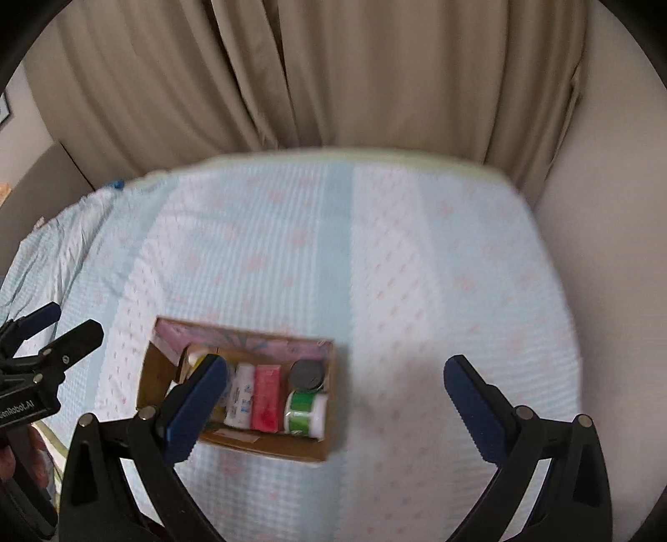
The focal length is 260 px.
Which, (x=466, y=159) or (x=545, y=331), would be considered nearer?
(x=545, y=331)

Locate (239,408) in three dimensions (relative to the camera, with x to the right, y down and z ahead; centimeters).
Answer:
(-13.9, 19.2, 33.3)

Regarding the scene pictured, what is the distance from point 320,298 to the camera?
46.7cm

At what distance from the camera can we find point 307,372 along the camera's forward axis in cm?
35.5

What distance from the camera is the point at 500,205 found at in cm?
55.7

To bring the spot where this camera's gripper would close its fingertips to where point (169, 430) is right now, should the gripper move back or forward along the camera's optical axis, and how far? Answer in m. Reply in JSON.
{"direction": "back", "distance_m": 0.070}

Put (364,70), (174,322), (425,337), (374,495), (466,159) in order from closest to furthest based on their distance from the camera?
(374,495) → (174,322) → (425,337) → (364,70) → (466,159)

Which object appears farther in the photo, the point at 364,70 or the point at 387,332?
the point at 364,70

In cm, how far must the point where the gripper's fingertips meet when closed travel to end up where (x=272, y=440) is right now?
27.4

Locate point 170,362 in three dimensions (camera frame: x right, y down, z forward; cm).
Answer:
(-28.8, 14.7, 37.6)

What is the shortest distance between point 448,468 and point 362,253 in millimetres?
430

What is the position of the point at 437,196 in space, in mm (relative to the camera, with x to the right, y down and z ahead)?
(261, -207, 578)

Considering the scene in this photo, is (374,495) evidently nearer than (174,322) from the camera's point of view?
Yes

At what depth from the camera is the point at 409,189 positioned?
1.950 feet

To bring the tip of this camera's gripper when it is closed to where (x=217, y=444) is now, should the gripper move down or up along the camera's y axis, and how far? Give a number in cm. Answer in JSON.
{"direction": "down", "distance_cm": 17.2}

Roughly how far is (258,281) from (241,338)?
0.16 metres

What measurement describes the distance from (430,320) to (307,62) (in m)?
0.72

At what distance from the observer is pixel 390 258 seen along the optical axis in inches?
19.61

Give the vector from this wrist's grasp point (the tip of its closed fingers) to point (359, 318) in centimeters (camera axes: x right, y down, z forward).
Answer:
(4.7, 3.1, 31.4)

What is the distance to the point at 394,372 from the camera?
39.0 centimetres

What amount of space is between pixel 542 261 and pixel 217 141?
104.1cm

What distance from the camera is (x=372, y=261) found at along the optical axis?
49.8cm

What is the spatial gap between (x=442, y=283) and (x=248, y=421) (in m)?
0.42

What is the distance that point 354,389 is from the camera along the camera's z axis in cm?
38.2

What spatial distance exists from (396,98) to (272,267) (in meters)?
0.57

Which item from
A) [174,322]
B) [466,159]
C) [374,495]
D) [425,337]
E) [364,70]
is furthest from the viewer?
[466,159]

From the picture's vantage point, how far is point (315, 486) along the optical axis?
30.0cm
